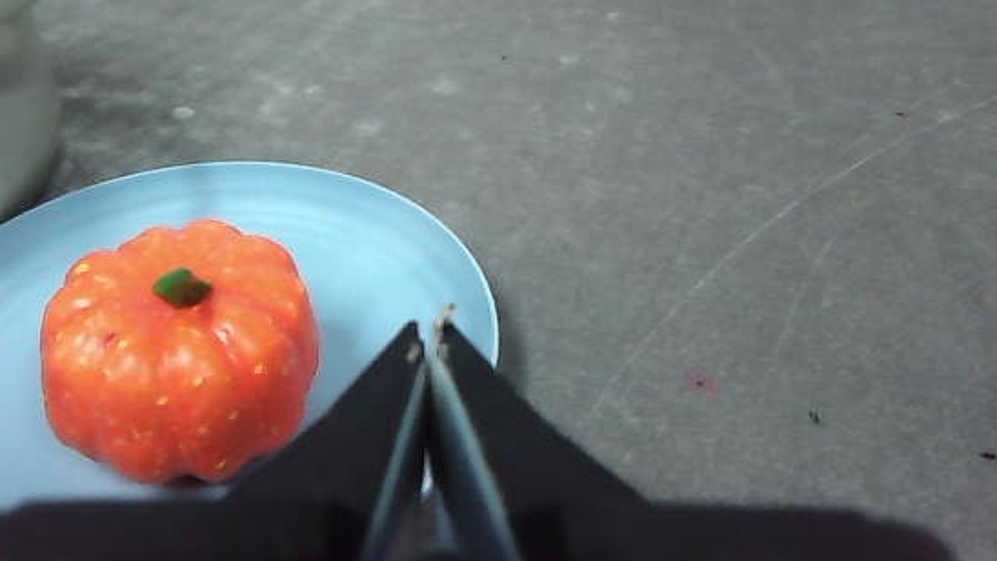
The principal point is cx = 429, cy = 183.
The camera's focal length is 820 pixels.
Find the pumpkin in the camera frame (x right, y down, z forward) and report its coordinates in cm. (-6.7, 4.4, 22.1)
